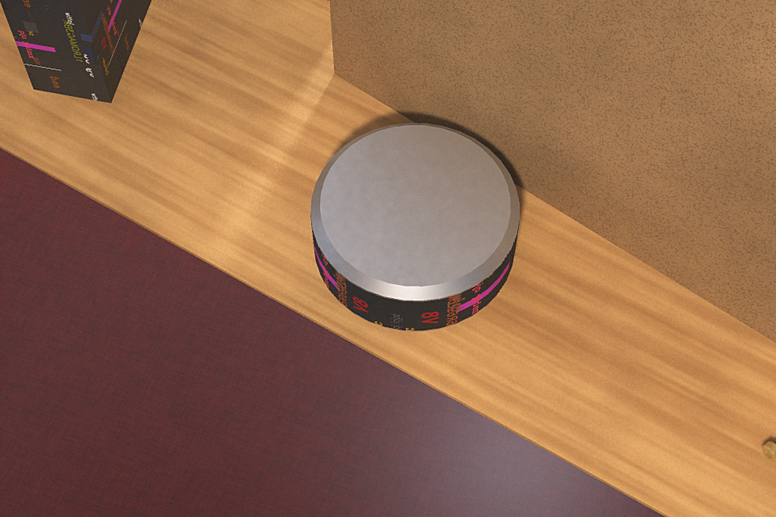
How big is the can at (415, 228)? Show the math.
Physical size ≈ 8.7 cm
Edge pixels: (415, 123), (415, 330)
Size in the image = 330 − 123 = 207 px
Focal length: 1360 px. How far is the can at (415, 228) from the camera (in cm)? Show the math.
Depth = focal length × physical size / size in the image = 1360 × 8.7 / 207 = 57.2 cm
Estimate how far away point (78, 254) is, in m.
1.65
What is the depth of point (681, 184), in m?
0.52
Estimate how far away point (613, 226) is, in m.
0.57
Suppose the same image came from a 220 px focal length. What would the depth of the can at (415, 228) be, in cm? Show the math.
Depth = focal length × physical size / size in the image = 220 × 8.7 / 207 = 9.2 cm
